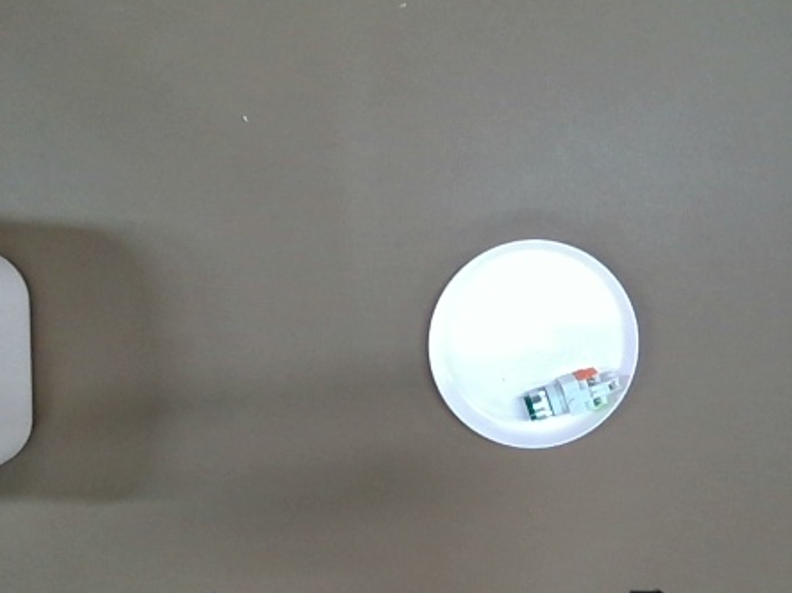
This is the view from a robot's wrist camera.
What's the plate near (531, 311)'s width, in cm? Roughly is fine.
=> Around 18 cm, I'd say.
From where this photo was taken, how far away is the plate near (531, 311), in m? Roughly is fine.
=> I'd say 0.62 m.
